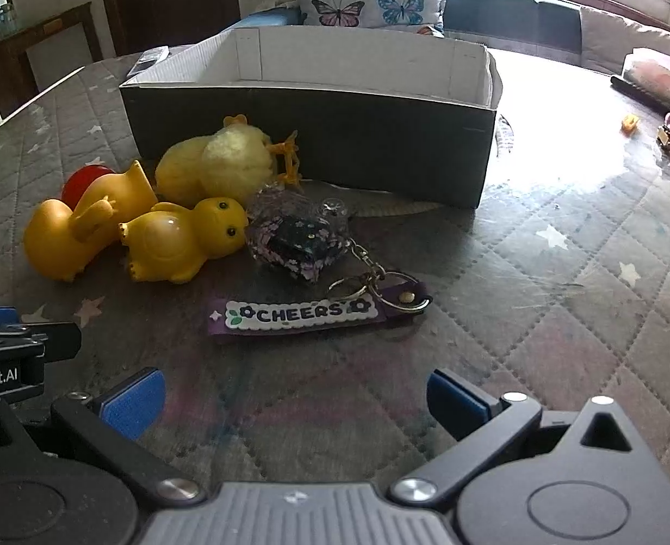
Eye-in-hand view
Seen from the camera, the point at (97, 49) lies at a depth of one hundred ninety-five centimetres.
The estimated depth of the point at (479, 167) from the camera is twenty-three centimetres.
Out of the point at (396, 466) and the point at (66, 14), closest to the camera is the point at (396, 466).
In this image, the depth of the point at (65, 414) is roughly seven centimetres.
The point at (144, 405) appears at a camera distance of ten centimetres.
